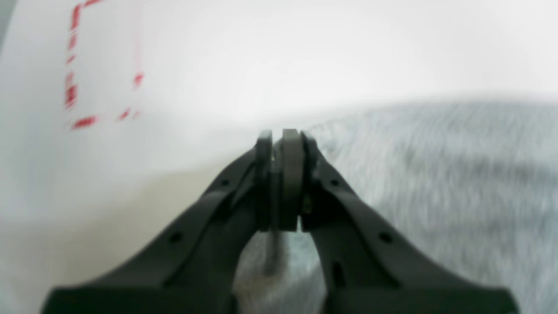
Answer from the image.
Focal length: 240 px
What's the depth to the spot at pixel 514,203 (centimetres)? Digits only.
13.7
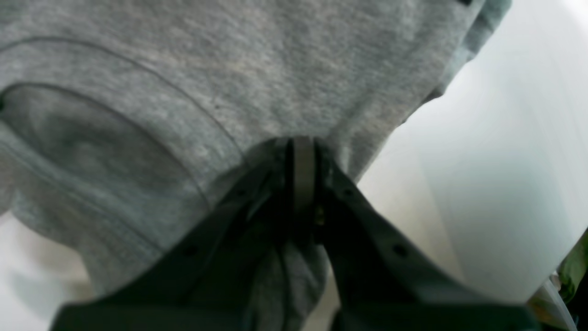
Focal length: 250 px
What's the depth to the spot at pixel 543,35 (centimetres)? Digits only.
13.7
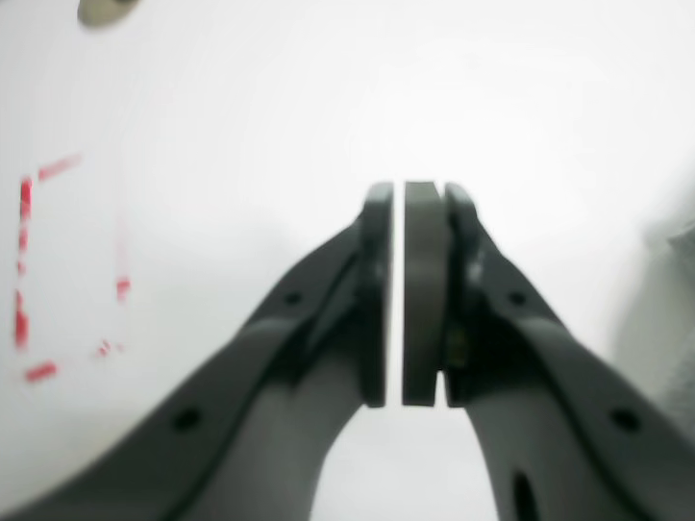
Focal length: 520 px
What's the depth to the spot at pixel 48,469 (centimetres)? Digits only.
30.8
